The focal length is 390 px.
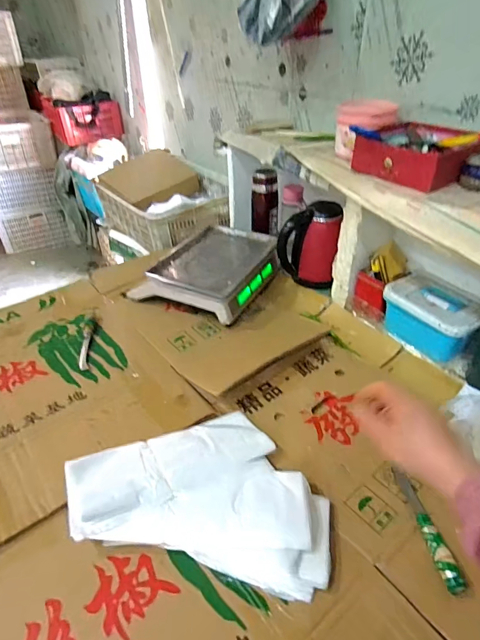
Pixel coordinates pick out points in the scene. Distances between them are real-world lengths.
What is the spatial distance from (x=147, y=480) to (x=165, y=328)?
428 millimetres

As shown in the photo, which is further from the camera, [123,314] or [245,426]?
[123,314]

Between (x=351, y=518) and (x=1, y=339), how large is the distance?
88.4 centimetres

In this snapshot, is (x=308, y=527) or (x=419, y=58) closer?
(x=308, y=527)

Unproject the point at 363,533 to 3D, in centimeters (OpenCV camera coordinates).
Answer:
(17.8, 30.7, 56.4)

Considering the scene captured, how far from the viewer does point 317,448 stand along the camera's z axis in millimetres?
678

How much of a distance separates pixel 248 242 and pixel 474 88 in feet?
1.99

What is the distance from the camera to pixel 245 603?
49.1 cm

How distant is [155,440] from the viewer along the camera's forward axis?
65.3cm

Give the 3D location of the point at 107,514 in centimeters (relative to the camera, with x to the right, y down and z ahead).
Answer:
(-18.2, 26.9, 54.1)

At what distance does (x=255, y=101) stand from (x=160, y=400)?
1017 mm

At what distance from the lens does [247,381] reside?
32.03 inches

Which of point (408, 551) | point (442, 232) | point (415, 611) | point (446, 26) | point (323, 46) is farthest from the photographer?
point (323, 46)

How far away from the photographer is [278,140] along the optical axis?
1.00 m

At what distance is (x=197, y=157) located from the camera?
1.70m

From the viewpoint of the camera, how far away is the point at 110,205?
1.56 metres

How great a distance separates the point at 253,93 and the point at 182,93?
0.60m

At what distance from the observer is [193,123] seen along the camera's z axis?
1.63 m

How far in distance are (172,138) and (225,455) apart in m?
1.60

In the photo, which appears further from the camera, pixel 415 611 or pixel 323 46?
pixel 323 46

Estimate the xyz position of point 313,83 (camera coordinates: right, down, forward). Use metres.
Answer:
(0.195, -0.628, 1.042)

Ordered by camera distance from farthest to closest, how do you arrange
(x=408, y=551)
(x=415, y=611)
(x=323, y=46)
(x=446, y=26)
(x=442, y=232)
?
(x=323, y=46) → (x=446, y=26) → (x=442, y=232) → (x=408, y=551) → (x=415, y=611)

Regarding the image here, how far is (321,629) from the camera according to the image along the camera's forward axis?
469 mm
